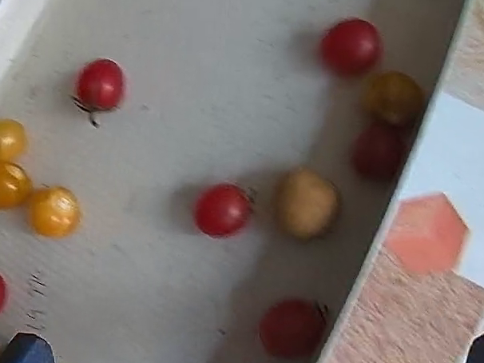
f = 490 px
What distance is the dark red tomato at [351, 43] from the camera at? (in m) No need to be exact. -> 0.18 m.
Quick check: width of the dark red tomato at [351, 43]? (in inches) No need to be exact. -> 1 in.
